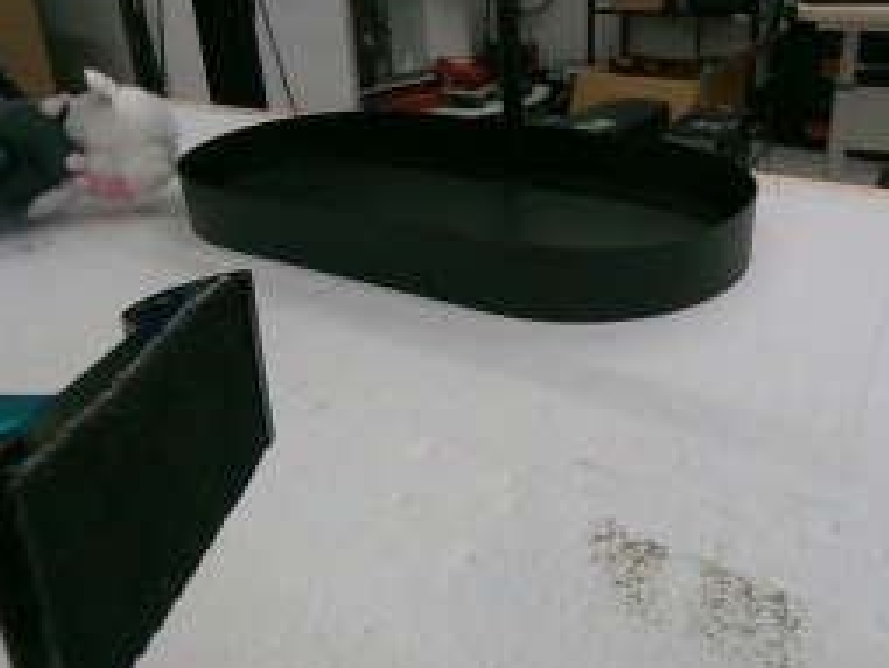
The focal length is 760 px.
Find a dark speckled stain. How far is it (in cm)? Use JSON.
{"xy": [691, 596], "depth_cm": 16.6}
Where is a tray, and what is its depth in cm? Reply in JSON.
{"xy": [526, 222], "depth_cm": 37.6}
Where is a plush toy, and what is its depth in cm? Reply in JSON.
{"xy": [29, 155], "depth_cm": 36.0}
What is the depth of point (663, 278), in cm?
27.8
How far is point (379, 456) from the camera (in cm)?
21.2
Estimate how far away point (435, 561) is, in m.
0.176
